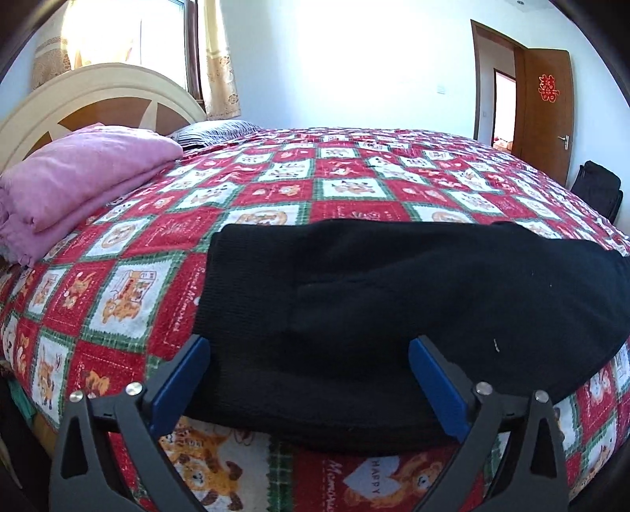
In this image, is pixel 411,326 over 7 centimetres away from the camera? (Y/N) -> Y.
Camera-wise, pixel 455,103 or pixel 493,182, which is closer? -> Pixel 493,182.
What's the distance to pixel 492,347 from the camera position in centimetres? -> 9.8 centimetres.
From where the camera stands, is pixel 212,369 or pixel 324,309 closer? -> Pixel 212,369.
